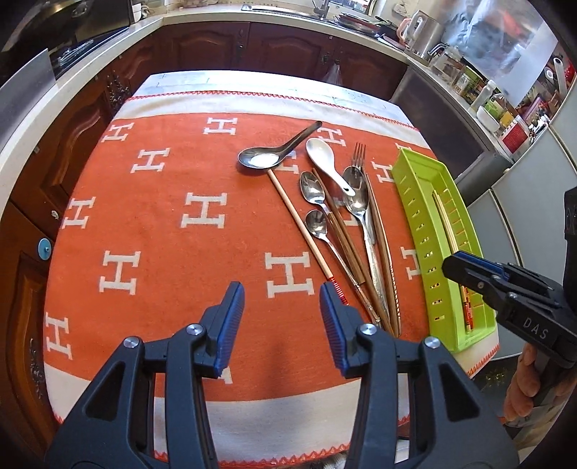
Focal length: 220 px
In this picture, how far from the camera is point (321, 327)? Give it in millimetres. 195 mm
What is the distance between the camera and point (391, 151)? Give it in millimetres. 363 mm
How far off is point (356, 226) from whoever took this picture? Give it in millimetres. 259 mm
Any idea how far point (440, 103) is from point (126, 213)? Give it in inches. 40.6 in
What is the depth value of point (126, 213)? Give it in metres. 0.205 m
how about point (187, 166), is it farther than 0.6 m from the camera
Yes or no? No
